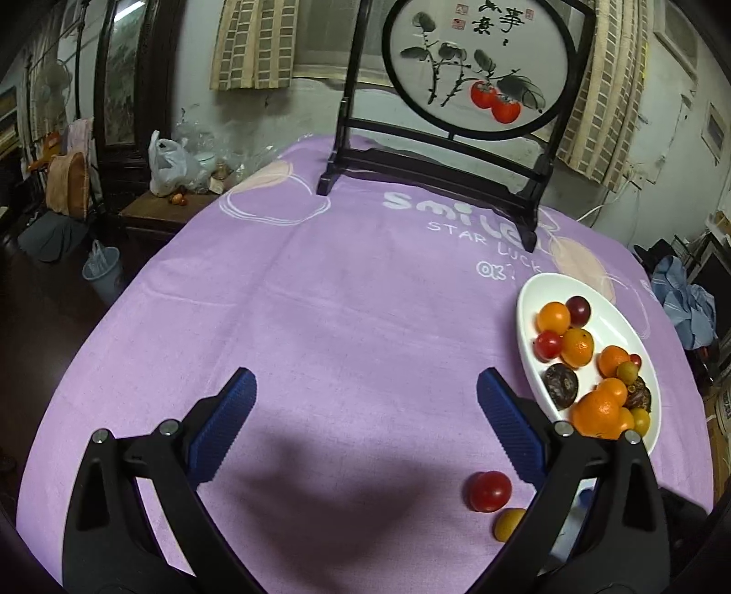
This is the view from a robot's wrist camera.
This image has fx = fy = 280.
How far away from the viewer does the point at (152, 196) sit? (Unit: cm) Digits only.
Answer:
81.1
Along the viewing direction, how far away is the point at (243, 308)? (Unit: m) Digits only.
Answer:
0.215
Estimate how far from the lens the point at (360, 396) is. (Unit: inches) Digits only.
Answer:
7.3
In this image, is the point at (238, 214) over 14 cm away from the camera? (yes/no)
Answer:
yes
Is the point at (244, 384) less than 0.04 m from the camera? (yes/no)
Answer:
no
